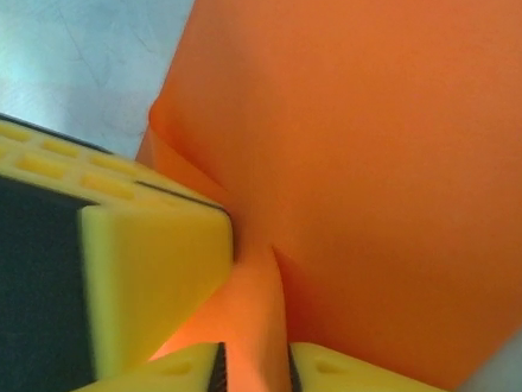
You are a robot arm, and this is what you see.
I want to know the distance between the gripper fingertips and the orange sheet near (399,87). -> 0.060 m
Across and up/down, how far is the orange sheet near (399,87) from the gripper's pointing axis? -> right 0.024 m; up 0.053 m
